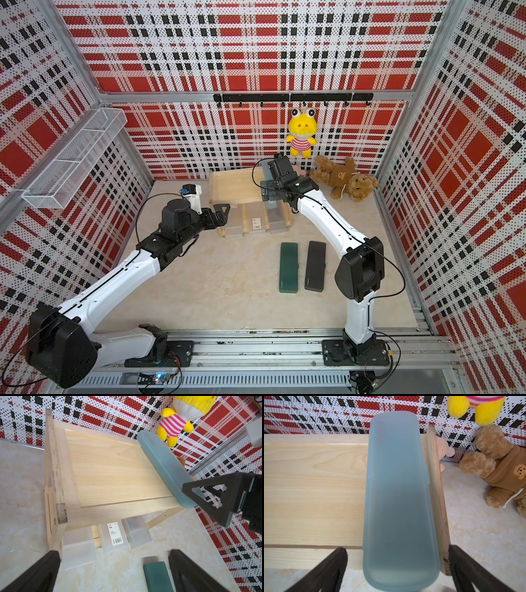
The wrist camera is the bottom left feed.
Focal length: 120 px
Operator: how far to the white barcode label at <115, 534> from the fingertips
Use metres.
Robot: Roughly 0.241 metres.
